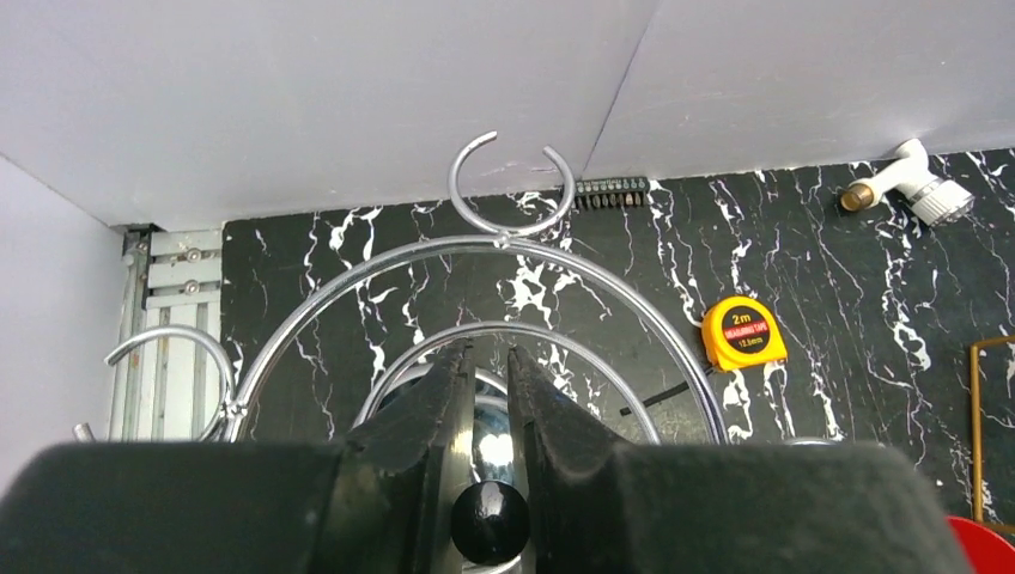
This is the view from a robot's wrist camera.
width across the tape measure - 60 millimetres
